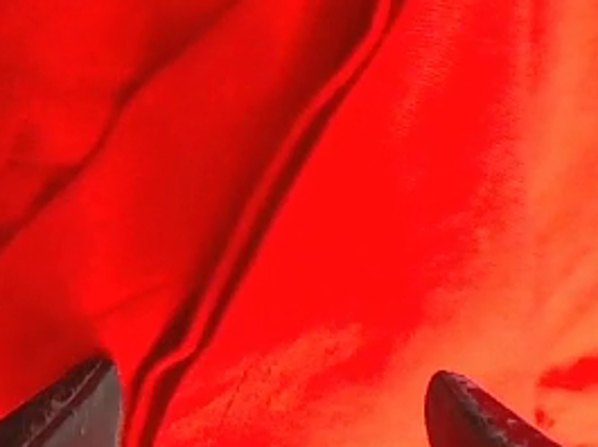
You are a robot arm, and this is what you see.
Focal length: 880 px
Between point (253, 23) and point (535, 251), the one that lies farther from the camera is point (535, 251).
The camera is separated from point (120, 434) by 158 mm.
The range from the camera to point (190, 348) is 157 mm.
The picture puts point (465, 16) at a depth of 150 mm.
